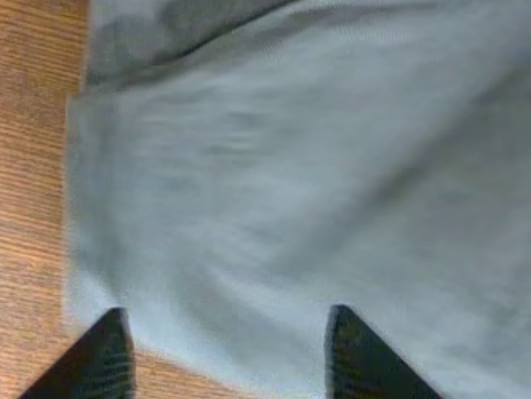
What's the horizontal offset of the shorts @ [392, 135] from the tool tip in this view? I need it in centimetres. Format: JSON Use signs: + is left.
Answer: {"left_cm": -6.7}
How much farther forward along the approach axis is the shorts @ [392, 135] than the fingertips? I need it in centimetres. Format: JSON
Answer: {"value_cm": 12.8}
